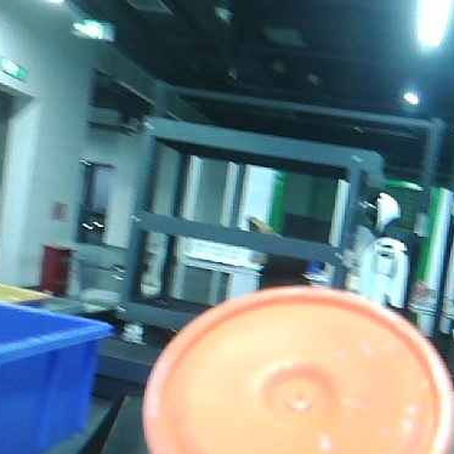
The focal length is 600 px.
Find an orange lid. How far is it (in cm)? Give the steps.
Position in the image: (299, 406)
Edges: (145, 412), (452, 412)
Span in the image = 452 - 145 = 307 px
True span ≈ 4.6 cm
Distance from the camera = focal length * true span / span in the image = 600 * 4.6 / 307 = 9.0 cm
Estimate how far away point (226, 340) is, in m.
0.100
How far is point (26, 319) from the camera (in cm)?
97.9
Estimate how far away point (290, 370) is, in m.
0.095
